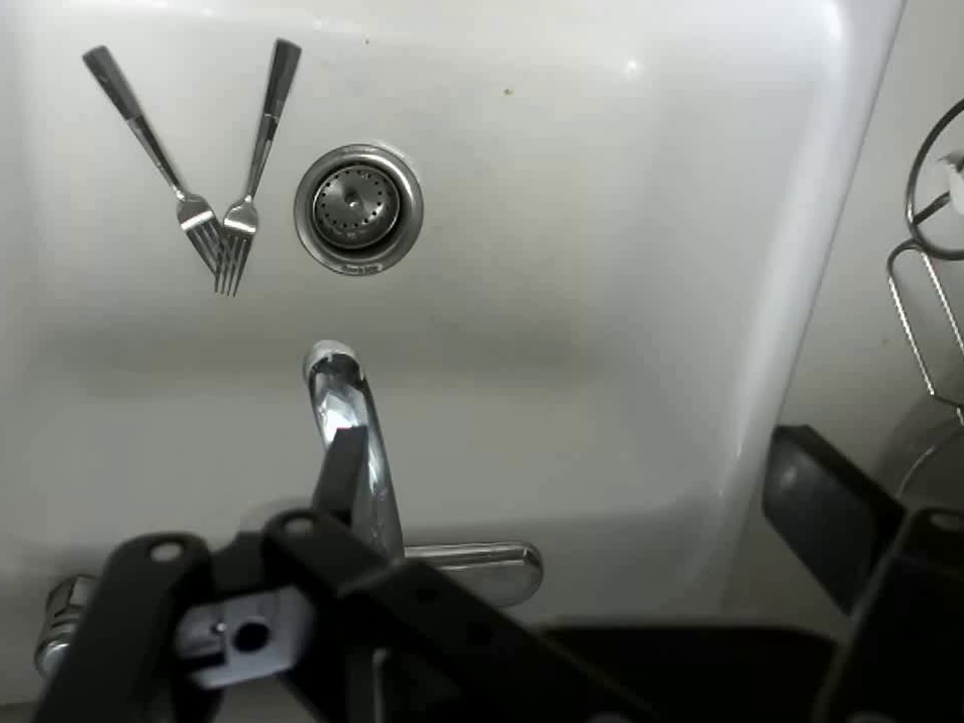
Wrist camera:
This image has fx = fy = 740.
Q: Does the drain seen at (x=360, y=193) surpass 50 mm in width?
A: yes
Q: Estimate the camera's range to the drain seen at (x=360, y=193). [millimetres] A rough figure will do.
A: 639 mm
